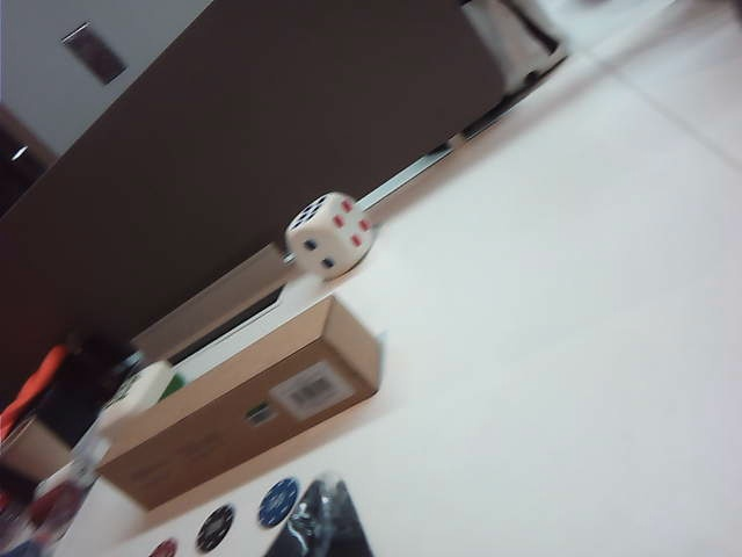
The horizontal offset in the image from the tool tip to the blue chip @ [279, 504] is 7 cm to the left.
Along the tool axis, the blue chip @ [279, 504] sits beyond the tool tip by 18 cm.
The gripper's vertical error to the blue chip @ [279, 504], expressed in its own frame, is 26 cm down.
